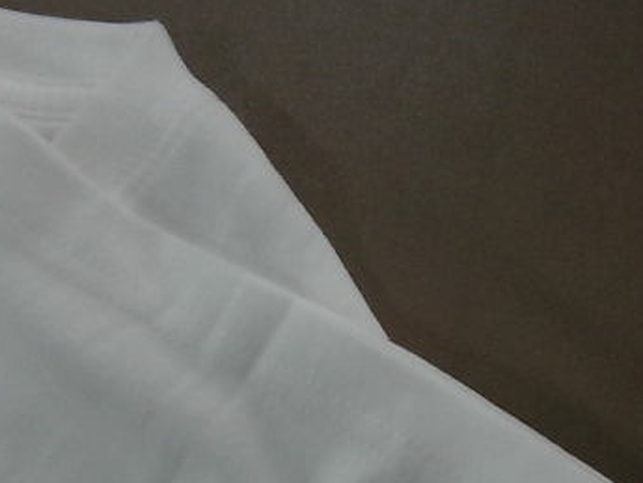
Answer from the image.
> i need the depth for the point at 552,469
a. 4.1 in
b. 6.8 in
b
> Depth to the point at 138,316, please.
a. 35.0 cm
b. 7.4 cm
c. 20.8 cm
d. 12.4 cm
c
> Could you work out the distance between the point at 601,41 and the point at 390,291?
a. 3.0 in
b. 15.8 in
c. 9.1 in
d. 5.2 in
a
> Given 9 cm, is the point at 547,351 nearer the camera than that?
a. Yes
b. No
b
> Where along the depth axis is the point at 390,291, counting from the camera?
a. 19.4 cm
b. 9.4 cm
a
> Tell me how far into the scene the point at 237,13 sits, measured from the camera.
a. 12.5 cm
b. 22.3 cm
b
